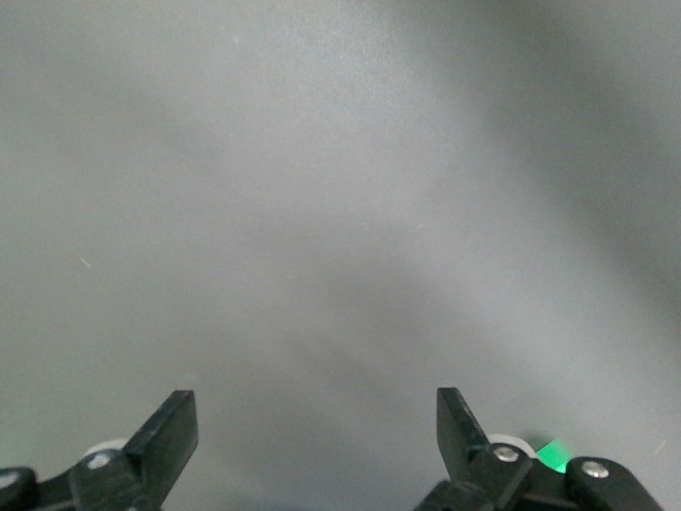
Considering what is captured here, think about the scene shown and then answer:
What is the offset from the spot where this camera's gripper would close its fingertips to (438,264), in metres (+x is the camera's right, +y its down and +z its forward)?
(0.101, -0.058, 0.230)

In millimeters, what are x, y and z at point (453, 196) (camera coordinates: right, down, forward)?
(101, -58, 378)

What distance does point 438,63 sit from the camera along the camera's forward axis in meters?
0.351

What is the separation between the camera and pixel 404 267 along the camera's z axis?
39.8cm

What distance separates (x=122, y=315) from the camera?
0.429 m

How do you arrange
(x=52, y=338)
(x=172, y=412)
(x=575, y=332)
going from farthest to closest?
(x=52, y=338)
(x=575, y=332)
(x=172, y=412)

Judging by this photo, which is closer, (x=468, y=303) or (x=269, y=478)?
(x=468, y=303)

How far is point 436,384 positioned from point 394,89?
0.291m

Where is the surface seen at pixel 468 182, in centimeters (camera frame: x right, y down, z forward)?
(11.3, -7.0, 37.4)

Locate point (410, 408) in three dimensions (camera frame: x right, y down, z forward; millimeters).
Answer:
(70, 157, 436)

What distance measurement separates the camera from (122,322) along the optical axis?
430 mm

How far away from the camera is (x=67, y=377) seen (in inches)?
17.71

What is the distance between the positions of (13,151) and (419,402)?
1.555 feet

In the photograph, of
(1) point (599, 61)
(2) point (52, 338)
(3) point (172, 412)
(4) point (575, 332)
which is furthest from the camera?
(2) point (52, 338)

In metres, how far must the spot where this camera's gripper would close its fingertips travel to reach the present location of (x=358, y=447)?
0.323

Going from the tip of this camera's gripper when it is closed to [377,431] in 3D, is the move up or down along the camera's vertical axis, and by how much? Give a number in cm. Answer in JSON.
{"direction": "down", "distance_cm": 12.4}

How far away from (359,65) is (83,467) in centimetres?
34.4

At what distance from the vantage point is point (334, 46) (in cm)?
35.2

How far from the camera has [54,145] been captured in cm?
38.9

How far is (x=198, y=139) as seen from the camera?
0.382m

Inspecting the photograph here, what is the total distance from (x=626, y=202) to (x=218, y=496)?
525mm

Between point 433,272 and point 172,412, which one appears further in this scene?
point 433,272

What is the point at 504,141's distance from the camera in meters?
0.363

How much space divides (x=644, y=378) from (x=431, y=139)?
324 mm

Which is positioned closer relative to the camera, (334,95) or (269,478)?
(334,95)

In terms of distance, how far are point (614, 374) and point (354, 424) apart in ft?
0.891

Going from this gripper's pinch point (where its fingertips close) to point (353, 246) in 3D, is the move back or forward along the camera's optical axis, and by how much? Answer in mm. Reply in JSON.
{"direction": "forward", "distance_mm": 232}
